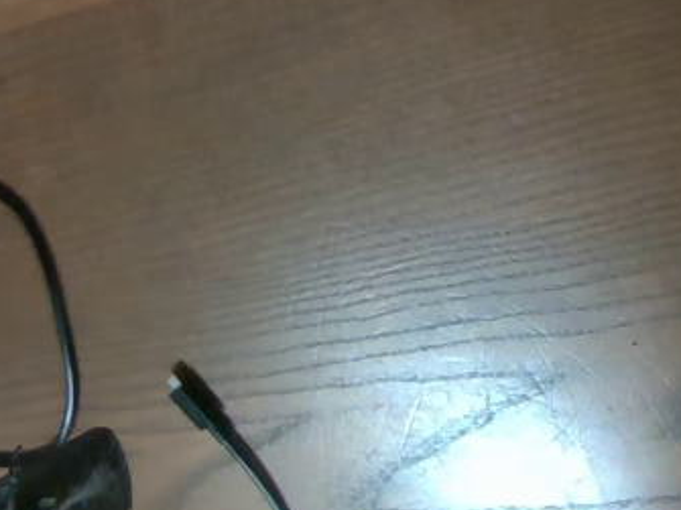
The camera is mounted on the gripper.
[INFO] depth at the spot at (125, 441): 31 cm
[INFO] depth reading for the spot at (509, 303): 25 cm
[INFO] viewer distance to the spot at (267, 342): 28 cm
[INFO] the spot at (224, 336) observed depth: 28 cm
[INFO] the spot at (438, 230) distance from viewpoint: 25 cm
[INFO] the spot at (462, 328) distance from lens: 26 cm
